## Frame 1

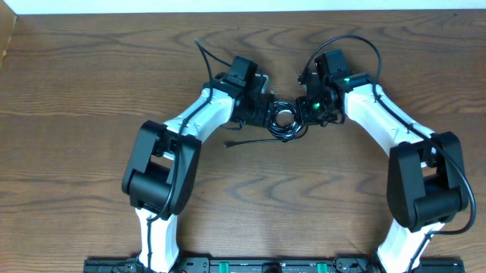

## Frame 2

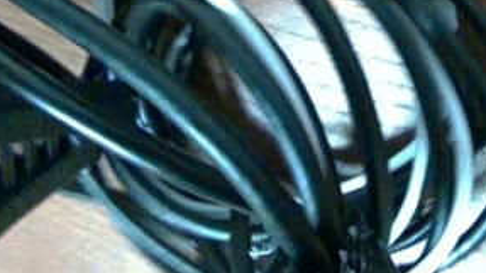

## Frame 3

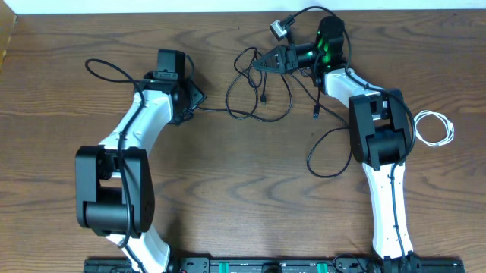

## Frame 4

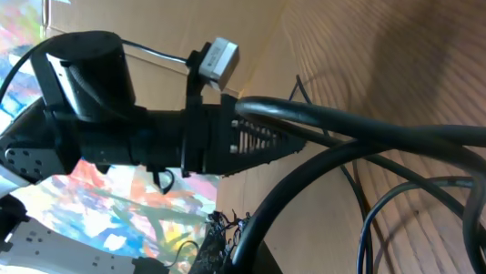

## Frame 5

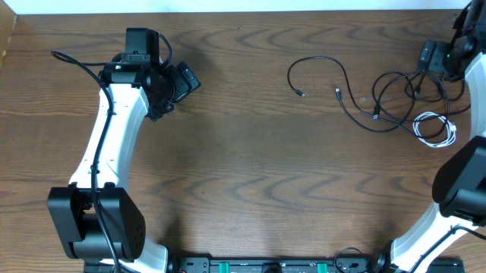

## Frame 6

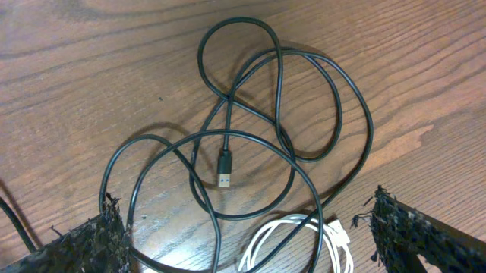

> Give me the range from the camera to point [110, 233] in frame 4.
1.358 m.
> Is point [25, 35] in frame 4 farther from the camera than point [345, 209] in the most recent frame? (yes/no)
Yes.
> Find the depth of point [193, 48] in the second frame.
0.150 m.
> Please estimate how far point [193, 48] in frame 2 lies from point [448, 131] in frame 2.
0.071 m.
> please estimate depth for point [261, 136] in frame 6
0.255 m.
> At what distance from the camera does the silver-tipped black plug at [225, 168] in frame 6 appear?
0.245 m.
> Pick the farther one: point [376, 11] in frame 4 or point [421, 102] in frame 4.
Point [376, 11] in frame 4.
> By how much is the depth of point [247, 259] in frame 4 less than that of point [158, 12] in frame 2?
0.049 m.
